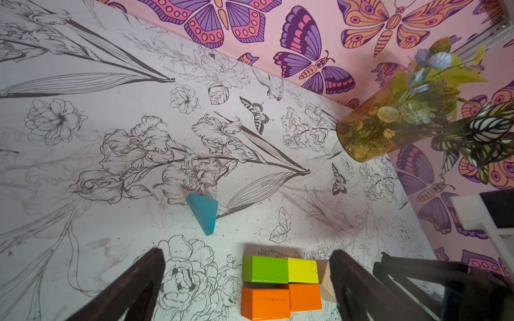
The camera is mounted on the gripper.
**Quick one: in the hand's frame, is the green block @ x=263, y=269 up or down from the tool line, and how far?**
It's 15.2 cm down in the gripper's frame.

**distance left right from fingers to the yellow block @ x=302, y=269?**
For the yellow block @ x=302, y=269: 8.3 cm right.

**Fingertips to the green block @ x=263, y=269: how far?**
Roughly 17.9 cm.

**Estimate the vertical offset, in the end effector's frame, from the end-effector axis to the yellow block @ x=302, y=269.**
Shift 18.0 cm down.

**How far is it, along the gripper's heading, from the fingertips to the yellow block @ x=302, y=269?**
11.2 cm along the approach axis.

